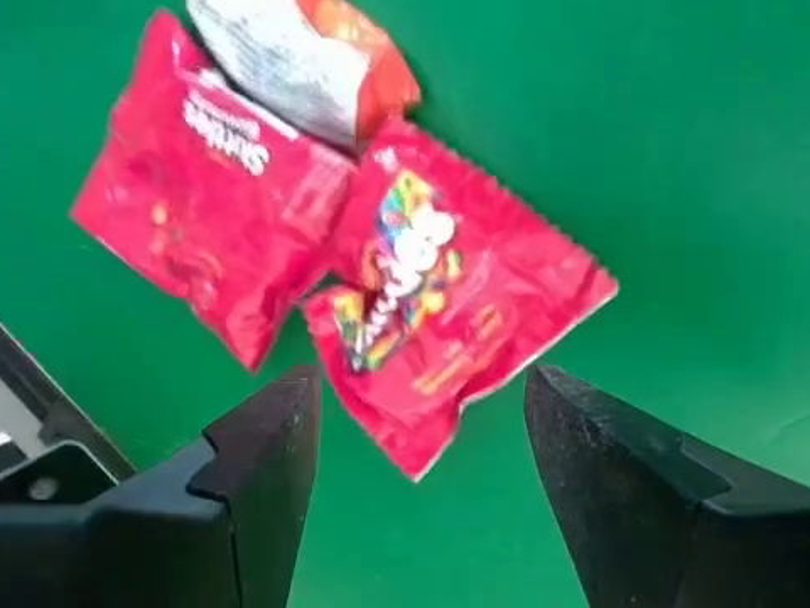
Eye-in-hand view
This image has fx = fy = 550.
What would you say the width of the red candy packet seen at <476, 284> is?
6.9 cm

